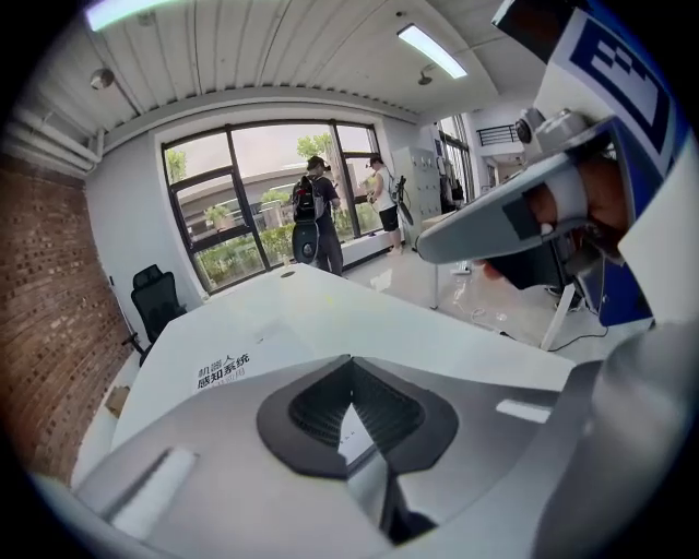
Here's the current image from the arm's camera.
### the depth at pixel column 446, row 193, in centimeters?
Roughly 342 cm from the viewpoint.

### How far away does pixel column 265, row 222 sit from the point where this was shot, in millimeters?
That's 2152 mm.

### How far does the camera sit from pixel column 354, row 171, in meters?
2.73 m, roughly.

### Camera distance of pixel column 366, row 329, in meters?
It's about 0.24 m away.

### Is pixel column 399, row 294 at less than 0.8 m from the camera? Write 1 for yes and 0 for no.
0

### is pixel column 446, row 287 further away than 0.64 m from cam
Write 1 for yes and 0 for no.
1

